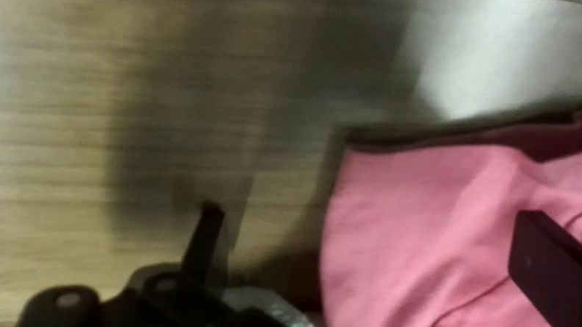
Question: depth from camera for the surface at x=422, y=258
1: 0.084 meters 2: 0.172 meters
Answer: 2: 0.172 meters

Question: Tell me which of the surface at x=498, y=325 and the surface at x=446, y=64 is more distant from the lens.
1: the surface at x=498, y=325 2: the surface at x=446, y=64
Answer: 1: the surface at x=498, y=325

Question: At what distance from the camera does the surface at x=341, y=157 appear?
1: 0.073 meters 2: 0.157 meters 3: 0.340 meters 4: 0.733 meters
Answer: 2: 0.157 meters

